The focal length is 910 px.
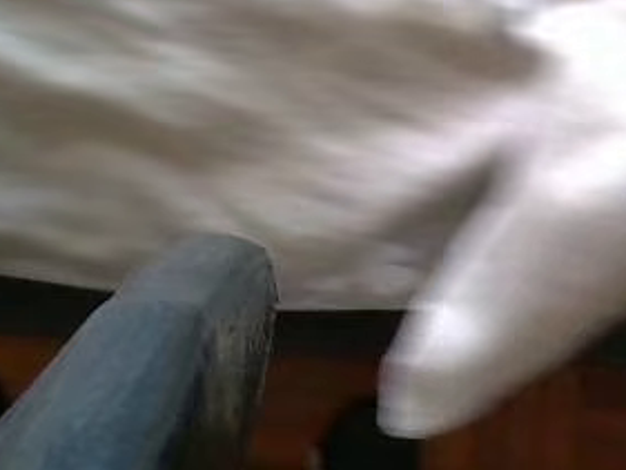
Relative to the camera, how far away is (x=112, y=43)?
25.1cm

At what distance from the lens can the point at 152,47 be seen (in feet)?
0.819

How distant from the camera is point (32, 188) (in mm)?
283

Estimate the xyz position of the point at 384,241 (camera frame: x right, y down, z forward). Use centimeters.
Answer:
(2.3, 0.2, 28.3)

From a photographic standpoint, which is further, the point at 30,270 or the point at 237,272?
the point at 30,270

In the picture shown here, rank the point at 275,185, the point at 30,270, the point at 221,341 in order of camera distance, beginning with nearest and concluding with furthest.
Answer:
the point at 221,341 < the point at 275,185 < the point at 30,270

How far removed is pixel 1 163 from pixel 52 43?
0.045 metres

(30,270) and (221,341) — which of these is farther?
(30,270)

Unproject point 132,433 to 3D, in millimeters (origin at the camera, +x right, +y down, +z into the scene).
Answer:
(-12, 14, 64)

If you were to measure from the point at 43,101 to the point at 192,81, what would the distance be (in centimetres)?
4.3

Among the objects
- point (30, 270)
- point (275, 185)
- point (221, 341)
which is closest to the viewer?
point (221, 341)

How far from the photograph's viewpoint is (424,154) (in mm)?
252

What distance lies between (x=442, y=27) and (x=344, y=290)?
9.9cm

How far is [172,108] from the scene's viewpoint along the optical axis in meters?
0.258

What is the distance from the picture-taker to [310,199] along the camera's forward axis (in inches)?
10.71

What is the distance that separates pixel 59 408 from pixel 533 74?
0.617ft

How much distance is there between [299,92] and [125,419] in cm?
19.2

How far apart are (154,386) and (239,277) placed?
0.023m

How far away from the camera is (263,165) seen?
26.6 centimetres

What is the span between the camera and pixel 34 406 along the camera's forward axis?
0.066 m

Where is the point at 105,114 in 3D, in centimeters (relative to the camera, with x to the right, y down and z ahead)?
(-5.8, -3.4, 26.2)

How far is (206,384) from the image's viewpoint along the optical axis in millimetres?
72

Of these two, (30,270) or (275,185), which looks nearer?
(275,185)
